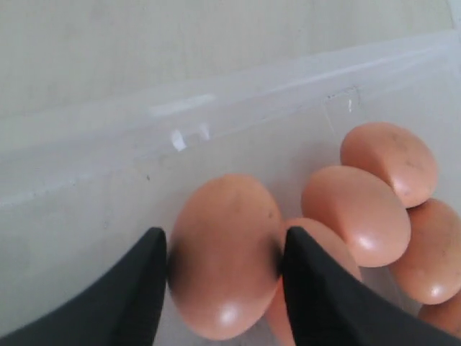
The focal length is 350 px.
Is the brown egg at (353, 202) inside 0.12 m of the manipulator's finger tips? yes
